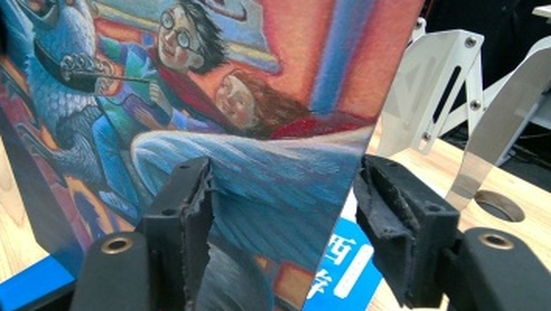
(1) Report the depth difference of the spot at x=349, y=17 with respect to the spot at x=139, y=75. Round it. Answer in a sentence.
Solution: That's about -0.03 m.
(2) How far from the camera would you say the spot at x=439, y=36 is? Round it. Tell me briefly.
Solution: Looks like 0.32 m.
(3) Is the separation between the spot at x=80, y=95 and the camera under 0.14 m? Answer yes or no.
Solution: yes
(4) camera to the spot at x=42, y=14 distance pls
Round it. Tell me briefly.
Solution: Roughly 0.10 m.
